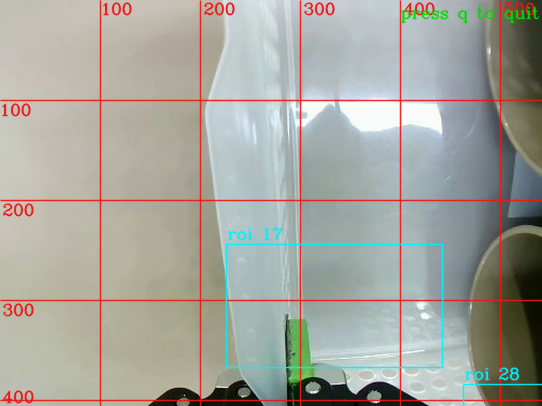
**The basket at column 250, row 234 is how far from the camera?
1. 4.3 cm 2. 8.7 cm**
2

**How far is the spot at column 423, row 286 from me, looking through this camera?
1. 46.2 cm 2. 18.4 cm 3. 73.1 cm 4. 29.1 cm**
2

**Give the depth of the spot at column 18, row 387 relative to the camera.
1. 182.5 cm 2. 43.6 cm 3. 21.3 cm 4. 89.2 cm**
3

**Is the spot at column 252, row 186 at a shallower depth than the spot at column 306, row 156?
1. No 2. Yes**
2

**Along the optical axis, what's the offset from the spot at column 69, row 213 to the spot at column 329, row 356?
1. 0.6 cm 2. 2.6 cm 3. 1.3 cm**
2

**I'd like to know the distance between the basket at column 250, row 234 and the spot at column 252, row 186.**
1.1 cm.

